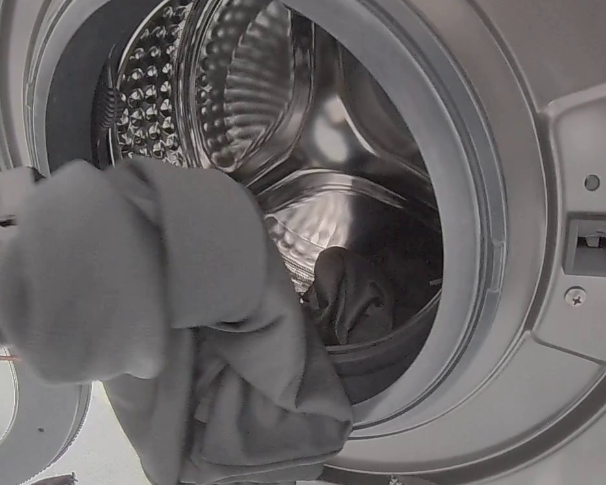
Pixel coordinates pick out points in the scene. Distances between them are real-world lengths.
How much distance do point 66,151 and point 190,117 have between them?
317 millimetres

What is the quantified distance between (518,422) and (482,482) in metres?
0.06

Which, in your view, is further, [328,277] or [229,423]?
[328,277]

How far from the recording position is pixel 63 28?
0.14m

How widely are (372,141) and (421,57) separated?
0.30 metres

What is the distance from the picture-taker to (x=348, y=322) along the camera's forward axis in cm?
33.9

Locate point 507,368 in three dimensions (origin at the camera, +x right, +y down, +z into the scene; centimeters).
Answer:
(9.5, 5.2, 14.0)

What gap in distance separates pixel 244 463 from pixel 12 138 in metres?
0.32

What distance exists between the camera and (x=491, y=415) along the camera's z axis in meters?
0.15

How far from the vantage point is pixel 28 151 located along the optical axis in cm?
22.3

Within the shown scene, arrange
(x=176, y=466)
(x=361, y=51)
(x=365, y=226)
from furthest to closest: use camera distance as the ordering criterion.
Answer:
1. (x=365, y=226)
2. (x=176, y=466)
3. (x=361, y=51)

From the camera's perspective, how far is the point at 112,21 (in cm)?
16.2

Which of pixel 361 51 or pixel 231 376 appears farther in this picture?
pixel 231 376

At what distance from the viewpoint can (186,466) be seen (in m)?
0.17

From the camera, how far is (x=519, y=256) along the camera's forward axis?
0.12m

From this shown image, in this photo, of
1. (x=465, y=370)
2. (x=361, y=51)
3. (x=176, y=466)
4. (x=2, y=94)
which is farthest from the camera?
(x=2, y=94)

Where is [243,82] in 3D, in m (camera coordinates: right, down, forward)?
(-0.074, -0.225, 0.455)

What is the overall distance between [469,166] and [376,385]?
153 millimetres

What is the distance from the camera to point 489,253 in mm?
123

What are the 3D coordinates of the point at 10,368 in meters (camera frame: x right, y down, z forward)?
(-0.302, 0.122, 0.249)

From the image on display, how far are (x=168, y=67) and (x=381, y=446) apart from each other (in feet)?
1.72

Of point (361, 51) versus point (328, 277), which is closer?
point (361, 51)

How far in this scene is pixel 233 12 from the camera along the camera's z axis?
0.41m
